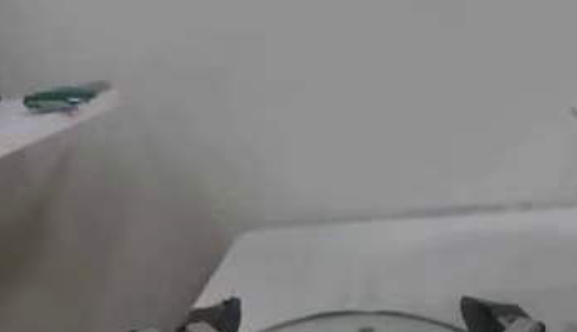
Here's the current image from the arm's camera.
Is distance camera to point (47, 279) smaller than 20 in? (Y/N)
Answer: N
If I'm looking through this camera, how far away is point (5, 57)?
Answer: I'd estimate 72.6 cm.
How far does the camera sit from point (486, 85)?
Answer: Depth: 60.9 cm.
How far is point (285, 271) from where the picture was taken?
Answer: 58.7 cm, roughly.
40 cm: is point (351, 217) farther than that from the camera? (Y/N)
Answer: Y
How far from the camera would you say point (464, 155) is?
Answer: Point (464, 155) sits about 63.8 cm away.
